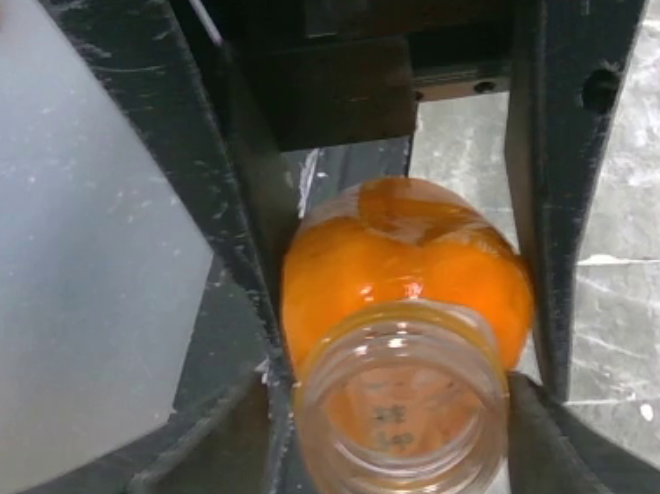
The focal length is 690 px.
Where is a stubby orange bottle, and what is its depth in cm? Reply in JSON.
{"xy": [407, 306], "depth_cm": 13.0}
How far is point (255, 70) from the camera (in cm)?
15.6
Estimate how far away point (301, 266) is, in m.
0.15
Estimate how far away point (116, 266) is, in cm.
45.1
